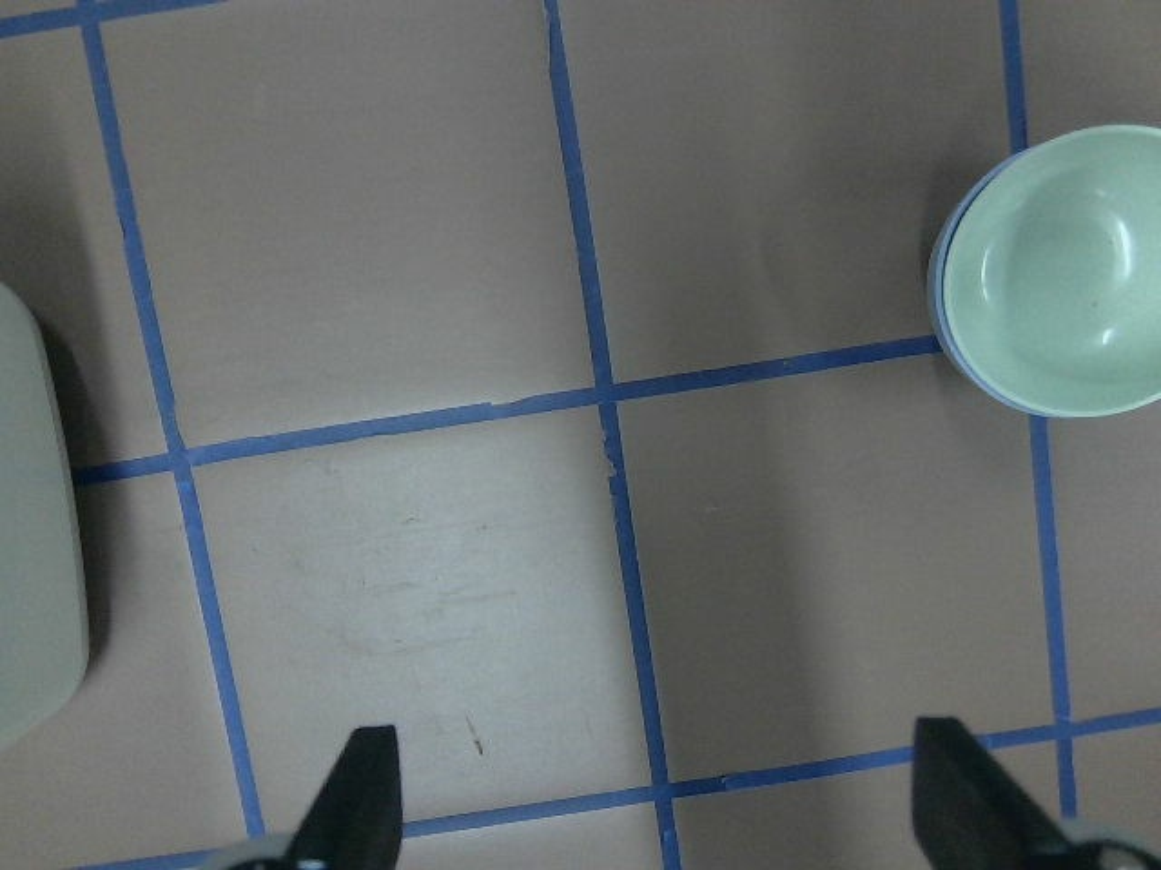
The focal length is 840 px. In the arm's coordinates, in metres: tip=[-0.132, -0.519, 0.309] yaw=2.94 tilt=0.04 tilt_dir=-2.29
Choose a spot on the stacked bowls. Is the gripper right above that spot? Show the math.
Stacked bowls: at (1062, 272)
Going straight down, the gripper lands at: (600, 496)
Gap right in the picture ≈ 0.246 m
Gap up in the picture ≈ 0.118 m
Picture right, in the arm's axes = (cos(yaw), sin(yaw)) = (cos(2.94), sin(2.94)) = (-0.980, 0.200)
Picture up, in the arm's axes = (-sin(yaw), cos(yaw)) = (-0.200, -0.980)
Move = gap right · picture right + gap up · picture up = 0.246 · (-0.980, 0.200) + 0.118 · (-0.200, -0.980) = (-0.265, -0.066) m
New position = tip + move = (-0.132, -0.519) + (-0.265, -0.066) = (-0.397, -0.585) m
Length of the move = √((-0.265)² + (-0.066)²) = 0.273 m
Lined up (within 0.02 m)? 0.273 ≥ 0.02, so no
